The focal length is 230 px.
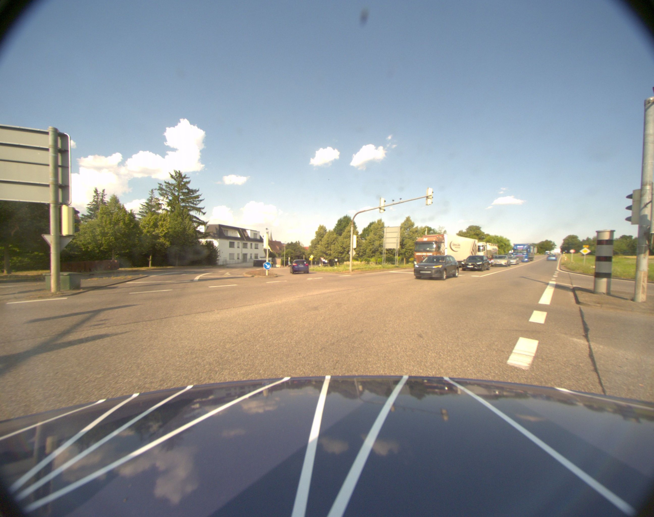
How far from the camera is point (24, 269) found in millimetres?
23334

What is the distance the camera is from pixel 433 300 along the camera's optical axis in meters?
8.75

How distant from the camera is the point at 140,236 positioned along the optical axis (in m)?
27.3

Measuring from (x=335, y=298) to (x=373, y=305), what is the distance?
1673 millimetres

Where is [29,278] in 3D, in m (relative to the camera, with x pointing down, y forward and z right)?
(1.23, 15.94, -20.76)

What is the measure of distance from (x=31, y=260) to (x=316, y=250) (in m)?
40.7

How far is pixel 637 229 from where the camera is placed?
23.6 ft

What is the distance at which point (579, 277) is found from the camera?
1788 cm

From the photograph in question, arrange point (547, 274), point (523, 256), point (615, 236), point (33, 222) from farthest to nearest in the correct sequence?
point (523, 256), point (547, 274), point (33, 222), point (615, 236)

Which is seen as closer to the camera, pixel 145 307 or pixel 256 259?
pixel 145 307

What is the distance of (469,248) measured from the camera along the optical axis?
31.1 m

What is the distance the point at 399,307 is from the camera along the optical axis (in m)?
7.72

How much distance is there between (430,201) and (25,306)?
19583 mm

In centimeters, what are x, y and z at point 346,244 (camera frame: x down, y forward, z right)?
(-325, 4516, 349)

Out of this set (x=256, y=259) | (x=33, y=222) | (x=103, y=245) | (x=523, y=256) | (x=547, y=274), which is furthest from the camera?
(x=256, y=259)

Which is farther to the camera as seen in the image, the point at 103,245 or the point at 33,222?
the point at 103,245

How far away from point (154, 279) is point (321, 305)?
1553 centimetres

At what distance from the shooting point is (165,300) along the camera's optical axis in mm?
8698

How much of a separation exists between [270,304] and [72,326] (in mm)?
4789

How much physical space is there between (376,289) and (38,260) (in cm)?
3480

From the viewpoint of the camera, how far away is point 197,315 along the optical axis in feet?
21.4

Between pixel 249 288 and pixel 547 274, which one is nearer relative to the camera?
pixel 249 288

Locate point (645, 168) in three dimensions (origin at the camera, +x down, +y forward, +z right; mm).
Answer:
(-2782, 6915, 9553)
